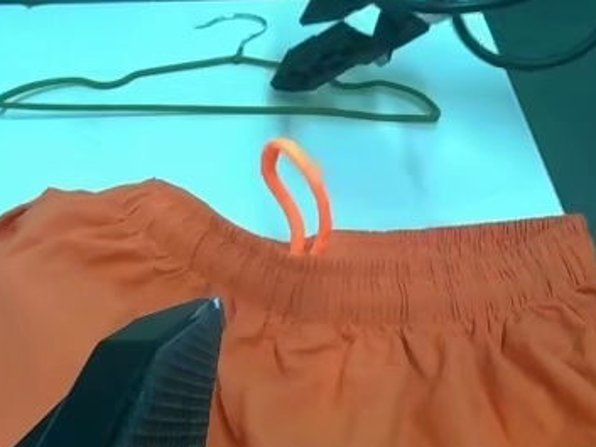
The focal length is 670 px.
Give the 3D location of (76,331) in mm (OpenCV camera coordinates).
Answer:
(-79, 39, 251)

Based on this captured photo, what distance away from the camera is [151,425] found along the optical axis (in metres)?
0.075

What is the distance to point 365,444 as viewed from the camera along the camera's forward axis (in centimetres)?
20.2

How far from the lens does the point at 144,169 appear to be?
411 mm

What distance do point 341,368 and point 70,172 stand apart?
25.2 centimetres

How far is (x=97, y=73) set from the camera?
0.532 meters

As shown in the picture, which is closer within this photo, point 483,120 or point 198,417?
point 198,417

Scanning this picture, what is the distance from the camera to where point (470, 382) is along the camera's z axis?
22.7 cm

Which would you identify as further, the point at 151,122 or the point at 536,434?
the point at 151,122

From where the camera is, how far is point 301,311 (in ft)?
0.821

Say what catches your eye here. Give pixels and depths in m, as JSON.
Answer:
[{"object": "gathered waistband", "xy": [404, 265], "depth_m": 0.262}]

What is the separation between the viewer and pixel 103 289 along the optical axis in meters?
0.269

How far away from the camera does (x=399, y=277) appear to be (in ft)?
0.844

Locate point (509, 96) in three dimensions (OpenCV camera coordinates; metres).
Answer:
(0.138, -0.083, 0.434)

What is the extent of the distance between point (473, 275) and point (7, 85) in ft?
1.345

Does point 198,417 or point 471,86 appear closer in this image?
point 198,417

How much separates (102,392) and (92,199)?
0.238m

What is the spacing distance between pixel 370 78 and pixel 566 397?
0.305 meters
